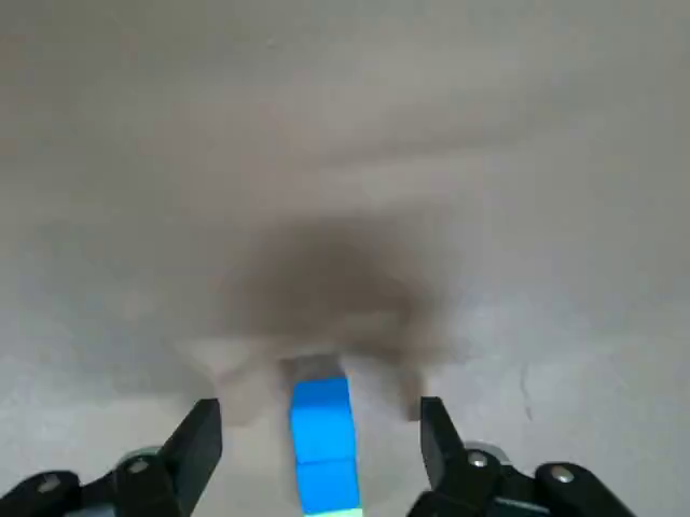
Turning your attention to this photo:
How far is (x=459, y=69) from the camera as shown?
136 millimetres

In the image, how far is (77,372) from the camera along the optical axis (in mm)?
149

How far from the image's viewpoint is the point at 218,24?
13.1 cm

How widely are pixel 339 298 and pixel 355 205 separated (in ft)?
0.110

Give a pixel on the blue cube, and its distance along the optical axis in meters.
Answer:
(320,430), 0.136 meters

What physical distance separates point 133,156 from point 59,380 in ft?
0.281

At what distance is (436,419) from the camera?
12.3cm

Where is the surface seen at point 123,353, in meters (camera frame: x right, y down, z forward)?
(-0.080, 0.034, 0.149)

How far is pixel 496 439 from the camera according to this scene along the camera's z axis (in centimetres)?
16.0

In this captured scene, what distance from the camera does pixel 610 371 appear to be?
0.515 ft

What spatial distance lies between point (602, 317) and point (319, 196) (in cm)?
11.3

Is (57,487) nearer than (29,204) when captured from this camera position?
Yes

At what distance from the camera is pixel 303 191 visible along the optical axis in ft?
0.464

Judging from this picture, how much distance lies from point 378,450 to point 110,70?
162mm

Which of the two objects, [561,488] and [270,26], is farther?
[270,26]

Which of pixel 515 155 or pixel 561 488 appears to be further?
pixel 515 155

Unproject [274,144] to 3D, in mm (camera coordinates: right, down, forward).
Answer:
(-24, -38, 138)

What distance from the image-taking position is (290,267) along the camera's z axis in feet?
0.478
